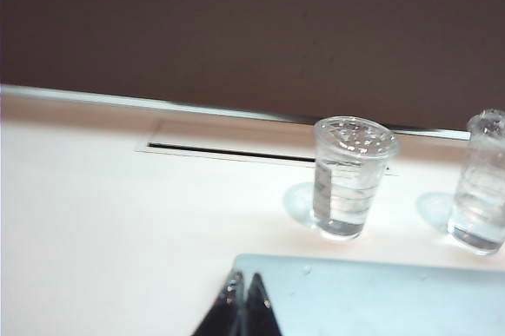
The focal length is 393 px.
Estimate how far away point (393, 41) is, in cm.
67.6
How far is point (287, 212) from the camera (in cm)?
50.2
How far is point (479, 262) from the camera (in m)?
0.463
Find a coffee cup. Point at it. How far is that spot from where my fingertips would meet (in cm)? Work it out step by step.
Where the fingertips would meet: pixel (247, 286), depth ≈ 9.5 cm
Coffee cup: pixel (352, 176), depth ≈ 41.7 cm
Ahead = object depth - fingertip depth = 41.7 - 9.5 = 32.2 cm
Right of the fingertips ≈ 8.0 cm
Down from the fingertips ≈ 1.3 cm
Straight-line distance = √(ahead² + right² + down²) = √(32.2² + 8.0² + 1.3²) = 33.2 cm
